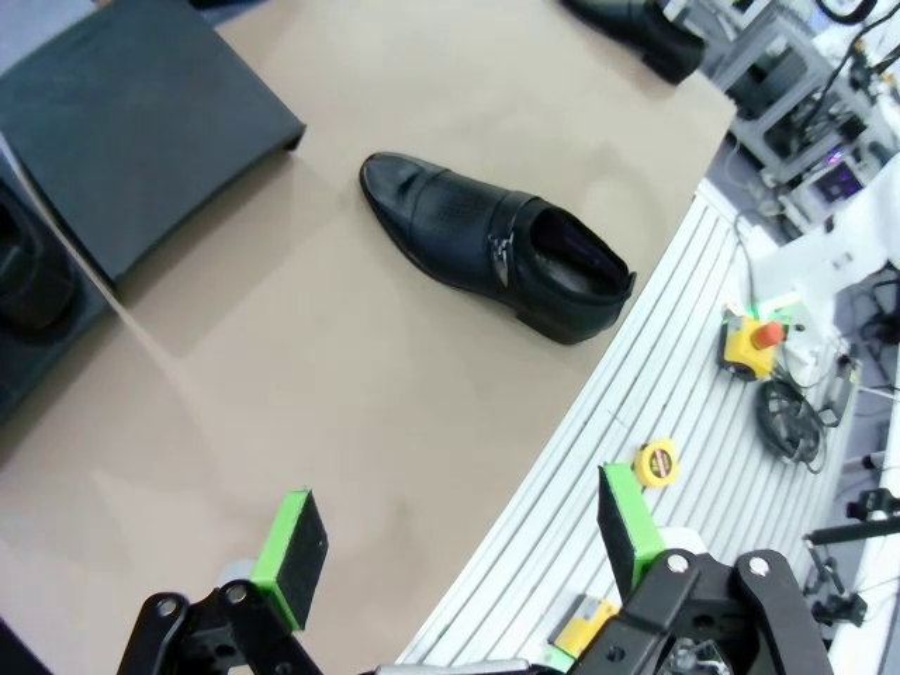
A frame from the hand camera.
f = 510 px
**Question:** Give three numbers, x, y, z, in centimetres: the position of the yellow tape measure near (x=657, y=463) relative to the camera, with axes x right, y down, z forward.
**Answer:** (26.7, 15.4, 61.9)

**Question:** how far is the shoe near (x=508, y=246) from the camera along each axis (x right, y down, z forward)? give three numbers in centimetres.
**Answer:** (4.6, -8.1, 41.5)

